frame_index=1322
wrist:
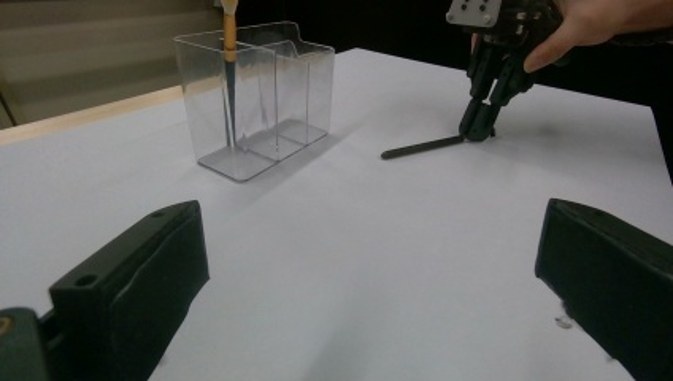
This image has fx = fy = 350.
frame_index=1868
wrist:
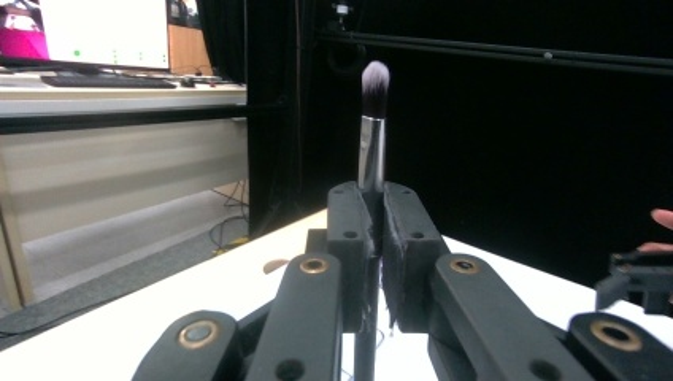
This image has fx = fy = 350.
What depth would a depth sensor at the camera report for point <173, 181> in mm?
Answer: 1572
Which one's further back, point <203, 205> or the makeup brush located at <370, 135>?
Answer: point <203, 205>
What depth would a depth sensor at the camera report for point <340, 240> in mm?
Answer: 77
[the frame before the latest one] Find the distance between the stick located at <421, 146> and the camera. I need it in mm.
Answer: 341
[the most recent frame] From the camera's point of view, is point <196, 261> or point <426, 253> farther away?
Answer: point <196, 261>
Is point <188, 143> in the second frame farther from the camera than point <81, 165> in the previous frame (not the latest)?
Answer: yes
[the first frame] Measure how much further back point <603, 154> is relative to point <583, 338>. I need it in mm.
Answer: 184
